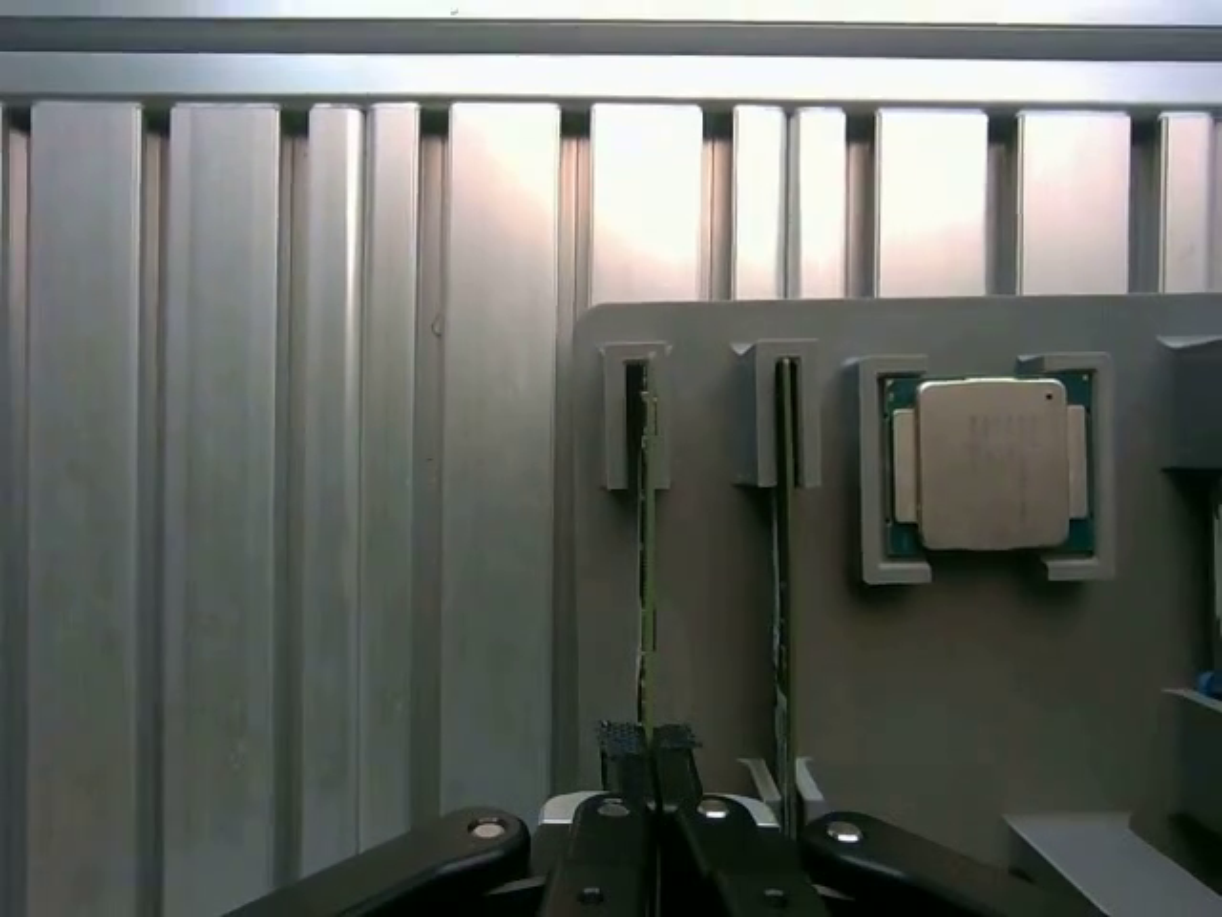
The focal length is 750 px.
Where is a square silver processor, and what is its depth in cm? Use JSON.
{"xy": [995, 463], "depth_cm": 18.7}
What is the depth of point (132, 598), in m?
0.211
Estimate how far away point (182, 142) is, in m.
0.211
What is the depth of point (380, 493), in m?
0.211
